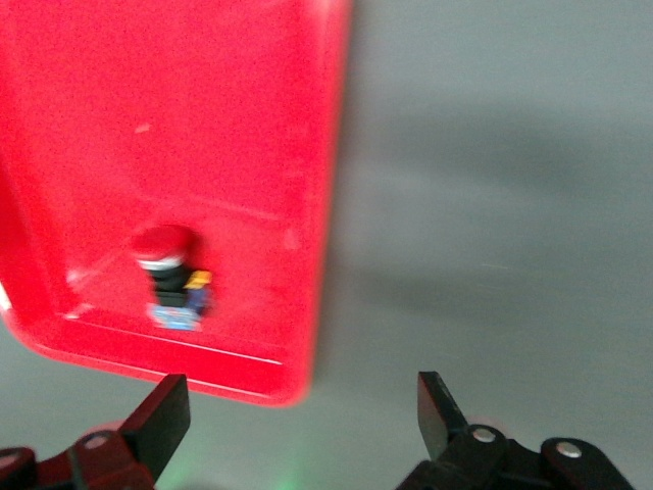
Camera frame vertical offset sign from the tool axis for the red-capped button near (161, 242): up
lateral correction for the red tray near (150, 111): left
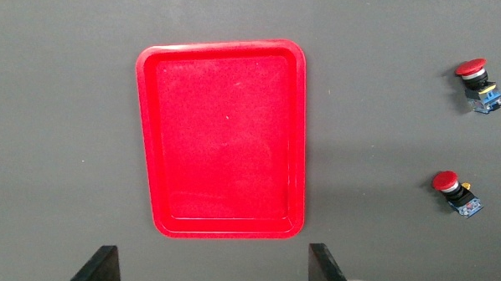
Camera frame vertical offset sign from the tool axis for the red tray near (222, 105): up
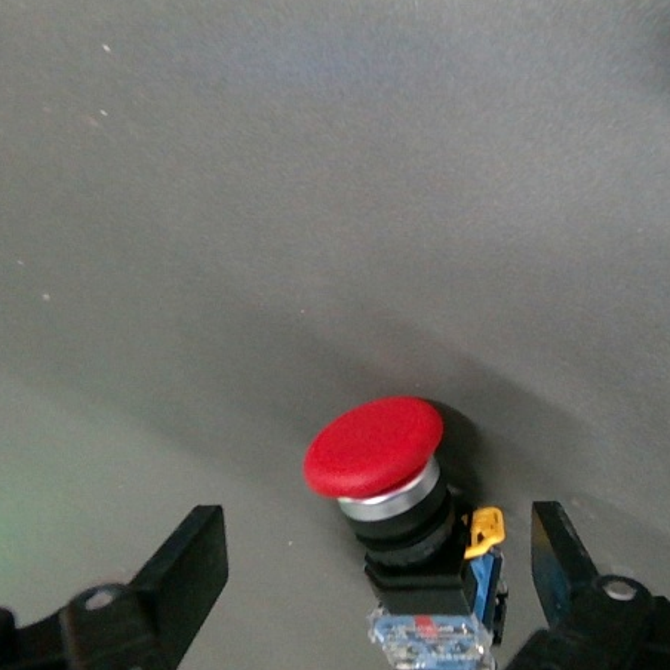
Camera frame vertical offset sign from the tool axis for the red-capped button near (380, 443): up
